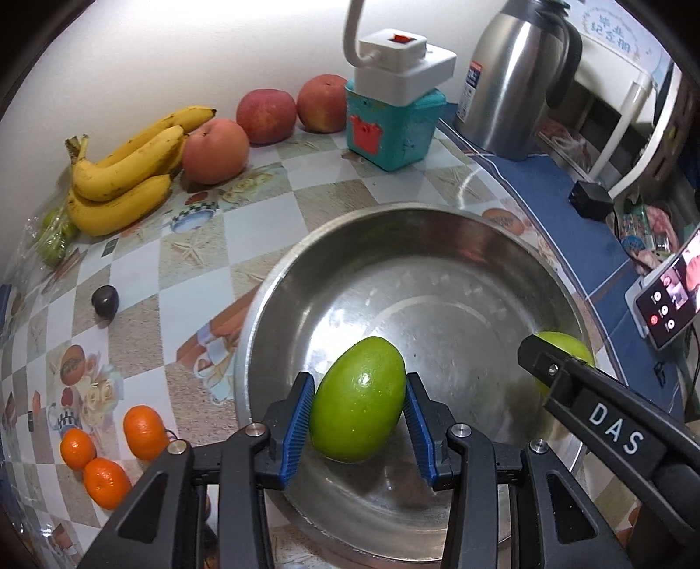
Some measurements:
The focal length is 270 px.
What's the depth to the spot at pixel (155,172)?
It's 20.2 cm away.
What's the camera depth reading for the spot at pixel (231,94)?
About 24.4 cm.
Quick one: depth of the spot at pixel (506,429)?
I'd estimate 14.9 cm.
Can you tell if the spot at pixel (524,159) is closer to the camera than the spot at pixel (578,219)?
no
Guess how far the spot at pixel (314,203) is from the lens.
The spot at pixel (314,203) sits about 22.1 cm away.
